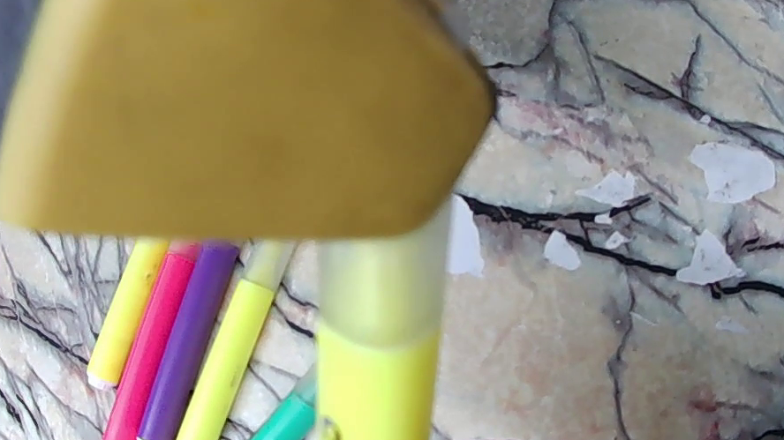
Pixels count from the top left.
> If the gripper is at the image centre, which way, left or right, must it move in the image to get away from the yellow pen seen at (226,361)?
right
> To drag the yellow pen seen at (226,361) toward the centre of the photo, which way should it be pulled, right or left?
right
